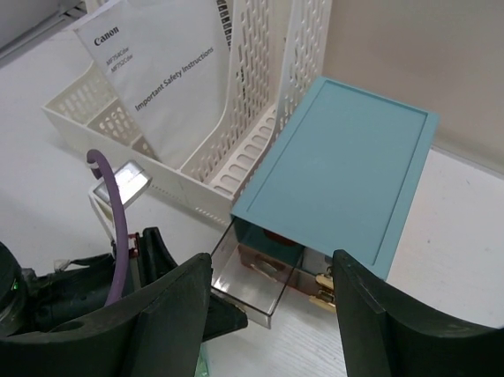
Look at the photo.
The teal box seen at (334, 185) — depth, in meters? Return JSON.
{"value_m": 0.366}

Left or right: which way must the jaws travel to line up with the teal box? Return JSON.
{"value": "right"}

